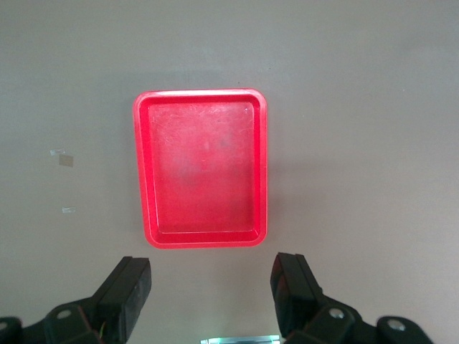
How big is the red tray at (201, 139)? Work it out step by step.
Physical span ≈ 32.8 cm
Edges: (199, 90), (203, 246)
Span in the image = √((203 − 199)² + (246 − 90)²) = 156 px
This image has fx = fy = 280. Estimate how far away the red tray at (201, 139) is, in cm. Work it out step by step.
Distance = focal length × physical span / span in the image = 280 × 32.8 / 156 = 58.9 cm
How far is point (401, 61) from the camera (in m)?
0.553
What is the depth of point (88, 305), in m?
0.178
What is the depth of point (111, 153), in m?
0.591
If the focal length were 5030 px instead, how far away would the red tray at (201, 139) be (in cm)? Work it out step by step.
Distance = focal length × physical span / span in the image = 5030 × 32.8 / 156 = 1057.6 cm
